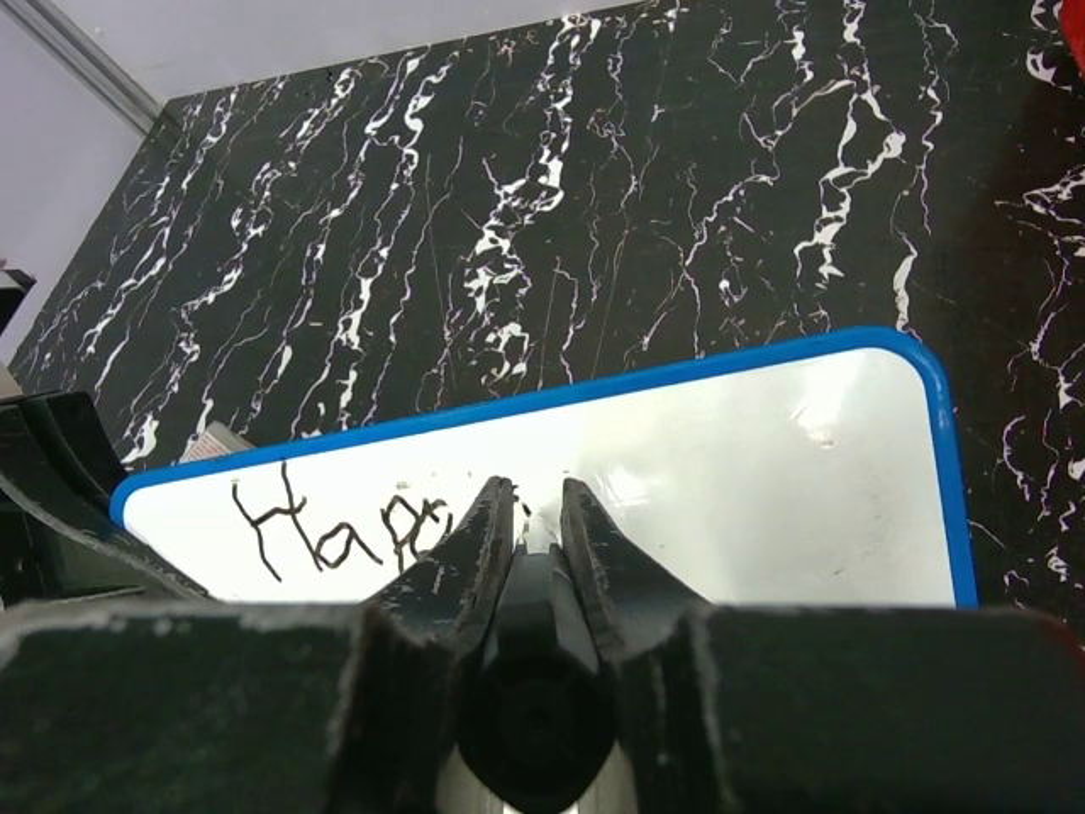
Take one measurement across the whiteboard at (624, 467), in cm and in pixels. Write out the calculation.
Real size: about 26.7 cm
Endpoints: (172, 467), (958, 467)
Size in the image = 958 - 172 = 786 px
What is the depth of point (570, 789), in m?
0.07
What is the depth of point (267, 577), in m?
0.25
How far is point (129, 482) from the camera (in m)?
0.26
